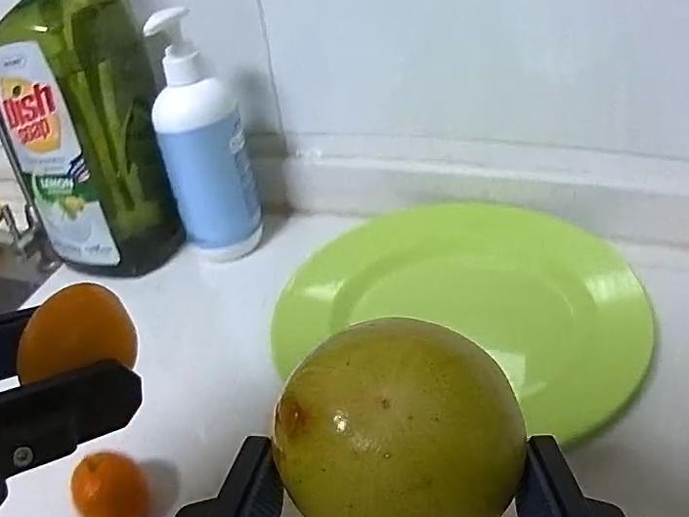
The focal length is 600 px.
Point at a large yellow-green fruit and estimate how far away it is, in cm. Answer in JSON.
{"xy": [398, 442], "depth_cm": 9.6}
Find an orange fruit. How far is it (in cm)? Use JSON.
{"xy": [83, 326], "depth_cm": 13.6}
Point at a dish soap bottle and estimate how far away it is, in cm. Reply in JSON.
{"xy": [196, 124], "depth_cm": 36.7}
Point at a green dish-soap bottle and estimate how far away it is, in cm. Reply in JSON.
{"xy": [66, 54], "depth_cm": 32.5}
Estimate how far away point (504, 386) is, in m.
0.110
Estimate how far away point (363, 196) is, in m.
0.461
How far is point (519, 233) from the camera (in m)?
0.406
